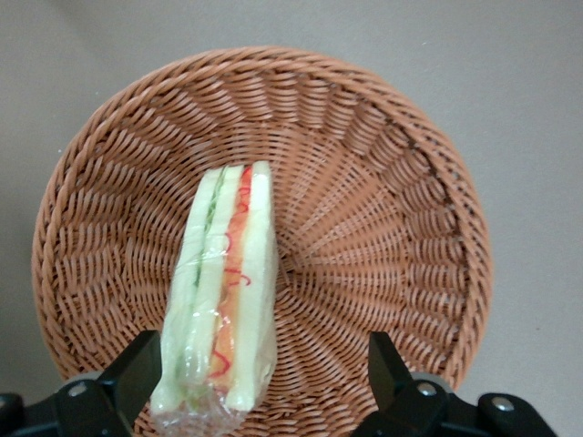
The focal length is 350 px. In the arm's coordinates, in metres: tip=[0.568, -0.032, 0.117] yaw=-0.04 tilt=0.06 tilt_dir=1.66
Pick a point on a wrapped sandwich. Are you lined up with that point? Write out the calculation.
Wrapped sandwich: pixel (228, 291)
Spot straight below the gripper: (271, 317)
Error right in the picture ≈ -0.021 m
Error up in the picture ≈ 0.016 m
Picture right, in the arm's axes = (cos(yaw), sin(yaw)) = (cos(-0.04), sin(-0.04)) = (0.999, -0.040)
Picture up, in the arm's axes = (-sin(yaw), cos(yaw)) = (0.040, 0.999)
Move = error right · picture right + error up · picture up = -0.021 · (0.999, -0.040) + 0.016 · (0.040, 0.999) = (-0.020, 0.017) m
Goal = tip + move = (0.568, -0.032) + (-0.020, 0.017) = (0.548, -0.015) m
Length of the move = √((-0.020)² + 0.017²) = 0.026 m
Lined up (within 0.02 m)? 0.026 ≥ 0.02, so no
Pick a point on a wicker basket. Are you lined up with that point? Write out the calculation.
Wicker basket: pixel (401, 238)
Spot straight below the gripper: (271, 317)
Error right in the picture ≈ 0.092 m
Error up in the picture ≈ 0.030 m
Picture right, in the arm's axes = (cos(yaw), sin(yaw)) = (cos(-0.04), sin(-0.04)) = (0.999, -0.040)
Picture up, in the arm's axes = (-sin(yaw), cos(yaw)) = (0.040, 0.999)
Move = error right · picture right + error up · picture up = 0.092 · (0.999, -0.040) + 0.030 · (0.040, 0.999) = (0.093, 0.026) m
Goal = tip + move = (0.568, -0.032) + (0.093, 0.026) = (0.661, -0.006) m
Length of the move = √(0.093² + 0.026²) = 0.097 m
Lined up (within 0.02 m)? 0.097 ≥ 0.02, so no
